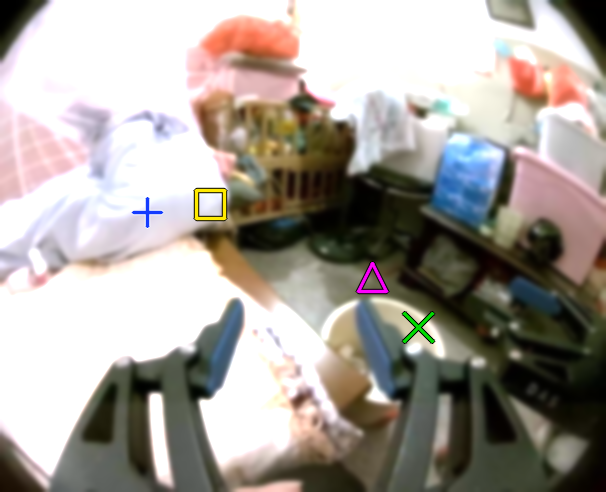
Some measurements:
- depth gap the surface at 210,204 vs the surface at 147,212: 3.6 in
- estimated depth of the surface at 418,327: 18.8 in
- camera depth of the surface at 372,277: 47.5 in
